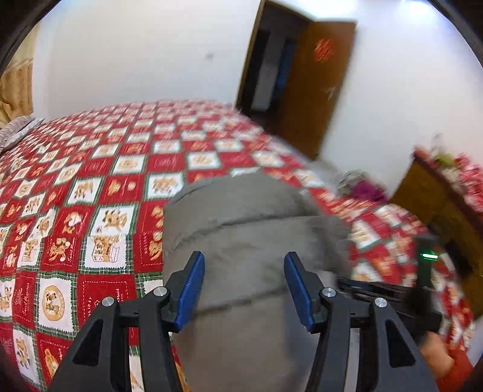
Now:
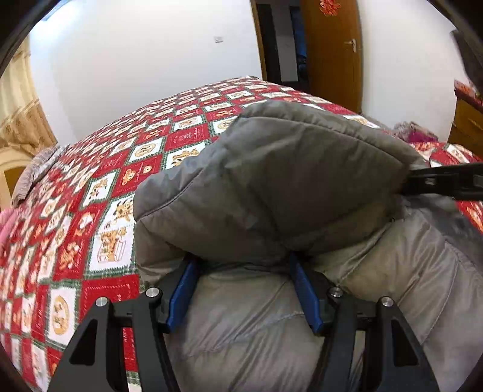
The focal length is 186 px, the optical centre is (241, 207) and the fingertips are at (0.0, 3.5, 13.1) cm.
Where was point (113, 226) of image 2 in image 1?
[105, 232]
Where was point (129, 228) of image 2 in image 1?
[121, 237]
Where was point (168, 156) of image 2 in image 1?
[150, 178]
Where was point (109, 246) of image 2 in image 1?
[103, 249]
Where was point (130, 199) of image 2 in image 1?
[117, 211]
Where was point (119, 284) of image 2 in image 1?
[117, 281]
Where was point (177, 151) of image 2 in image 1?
[157, 176]
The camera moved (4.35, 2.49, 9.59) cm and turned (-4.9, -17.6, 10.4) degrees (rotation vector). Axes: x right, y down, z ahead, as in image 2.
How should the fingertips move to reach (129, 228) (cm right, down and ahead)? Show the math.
Match in image 1: (121, 237)
Lens distortion: too large to triangulate
Estimated depth ≈ 19.9 cm
Right of the camera ≈ -13.9 cm
Down from the camera ≈ 2.6 cm
From the fingertips = (right, down, depth) − fingertips = (-13.9, 2.6, 19.9) − (0.0, 3.5, 13.1) = (-13.9, -0.9, 6.8) cm
Between the fingers? no
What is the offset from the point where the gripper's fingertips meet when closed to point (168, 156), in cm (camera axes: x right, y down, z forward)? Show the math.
Match in image 1: (150, 178)
Lens distortion: too large to triangulate
Estimated depth ≈ 31.5 cm
Right of the camera ≈ -13.5 cm
Down from the camera ≈ -9.4 cm
From the fingertips = (right, down, depth) − fingertips = (-13.5, -9.4, 31.5) − (0.0, 3.5, 13.1) = (-13.5, -12.9, 18.4) cm
Between the fingers? no
